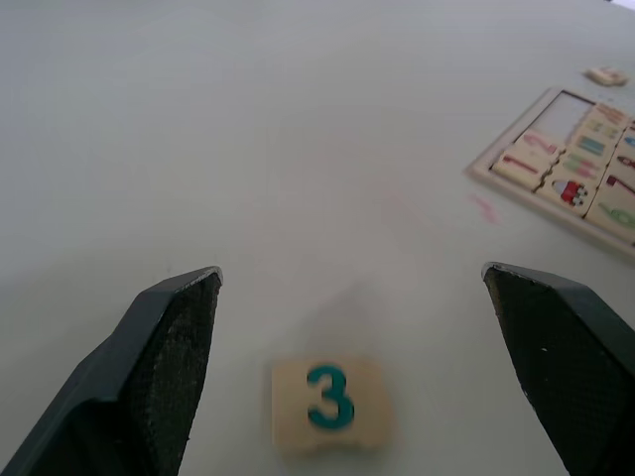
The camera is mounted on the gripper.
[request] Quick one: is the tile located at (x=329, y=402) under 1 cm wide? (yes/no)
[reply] no
